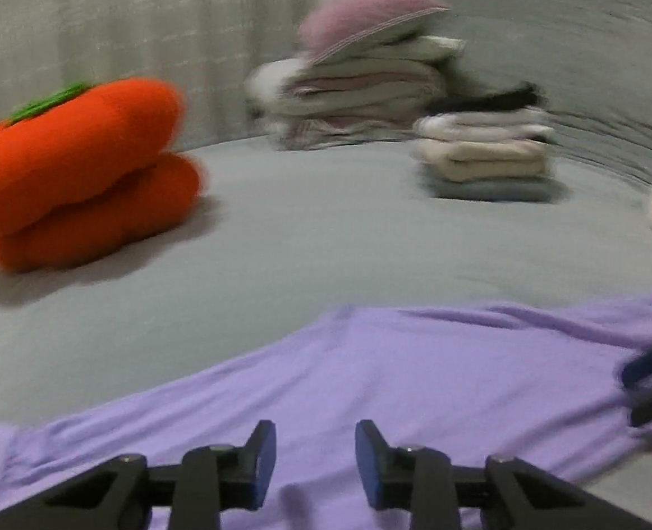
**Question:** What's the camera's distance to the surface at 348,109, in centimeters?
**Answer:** 113.4 centimeters

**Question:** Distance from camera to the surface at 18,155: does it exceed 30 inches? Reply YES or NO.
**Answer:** NO

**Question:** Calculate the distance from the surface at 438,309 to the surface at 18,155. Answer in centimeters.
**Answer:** 46.2 centimeters

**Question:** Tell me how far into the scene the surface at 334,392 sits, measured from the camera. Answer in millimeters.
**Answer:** 230 millimeters

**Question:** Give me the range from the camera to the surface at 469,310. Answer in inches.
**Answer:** 11.3 inches

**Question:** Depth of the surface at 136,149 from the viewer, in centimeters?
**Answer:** 46.9 centimeters

